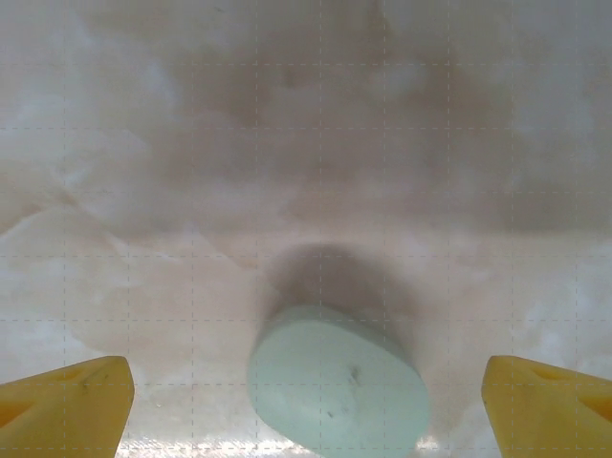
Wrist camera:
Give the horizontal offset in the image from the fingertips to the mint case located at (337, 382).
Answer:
Right 0.9 centimetres
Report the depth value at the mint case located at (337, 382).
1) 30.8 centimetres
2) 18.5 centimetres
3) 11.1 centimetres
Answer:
3
